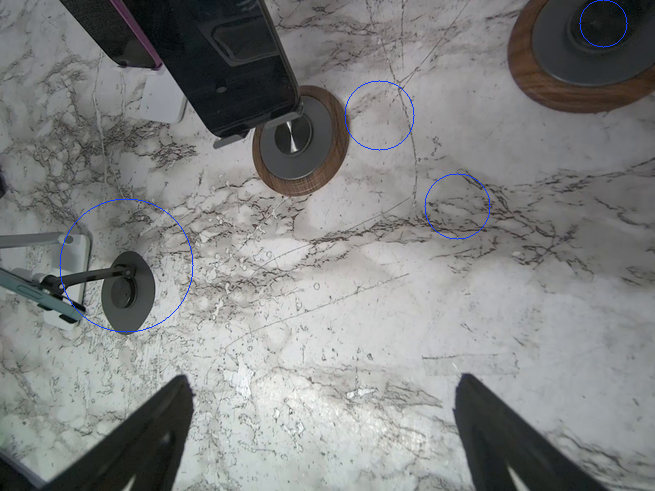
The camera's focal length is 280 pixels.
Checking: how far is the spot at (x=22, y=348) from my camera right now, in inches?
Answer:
14.7
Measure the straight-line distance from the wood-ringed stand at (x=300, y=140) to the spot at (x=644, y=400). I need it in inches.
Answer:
10.6
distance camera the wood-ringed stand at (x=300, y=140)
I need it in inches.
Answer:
9.1
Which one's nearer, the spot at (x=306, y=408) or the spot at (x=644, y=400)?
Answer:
spot at (x=644, y=400)
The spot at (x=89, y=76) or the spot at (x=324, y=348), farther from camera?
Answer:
spot at (x=89, y=76)
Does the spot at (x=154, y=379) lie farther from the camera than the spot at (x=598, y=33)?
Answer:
Yes
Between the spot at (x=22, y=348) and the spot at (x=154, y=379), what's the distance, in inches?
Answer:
10.0
